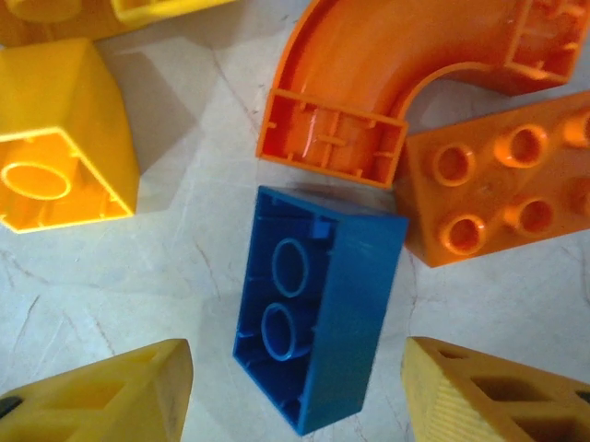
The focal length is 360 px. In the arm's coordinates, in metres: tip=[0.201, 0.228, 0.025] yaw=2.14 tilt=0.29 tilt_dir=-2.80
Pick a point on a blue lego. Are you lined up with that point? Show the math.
Blue lego: at (289, 341)
Where the gripper would land: (296, 358)
Error right in the picture ≈ -0.002 m
Error up in the picture ≈ 0.007 m
Picture right, in the arm's axes = (cos(yaw), sin(yaw)) = (cos(2.14), sin(2.14)) = (-0.539, 0.842)
Picture up, in the arm's axes = (-sin(yaw), cos(yaw)) = (-0.842, -0.539)
Move = error right × picture right + error up × picture up = -0.002 × (-0.539, 0.842) + 0.007 × (-0.842, -0.539) = (-0.005, -0.005) m
Goal = tip + move = (0.201, 0.228) + (-0.005, -0.005) = (0.196, 0.223) m
Distance to move = √((-0.005)² + (-0.005)²) = 0.007 m
Lined up (within 0.02 m)? 0.007 < 0.02, so yes
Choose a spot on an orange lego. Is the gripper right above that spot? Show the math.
Orange lego: at (494, 183)
Where the gripper would land: (296, 358)
Error right in the picture ≈ 0.044 m
Error up in the picture ≈ 0.044 m
Picture right, in the arm's axes = (cos(yaw), sin(yaw)) = (cos(2.14), sin(2.14)) = (-0.539, 0.842)
Picture up, in the arm's axes = (-sin(yaw), cos(yaw)) = (-0.842, -0.539)
Move = error right × picture right + error up × picture up = 0.044 × (-0.539, 0.842) + 0.044 × (-0.842, -0.539) = (-0.061, 0.013) m
Goal = tip + move = (0.201, 0.228) + (-0.061, 0.013) = (0.140, 0.241) m
Distance to move = √((-0.061)² + 0.013²) = 0.062 m
Lined up (within 0.02 m)? 0.062 ≥ 0.02, so no
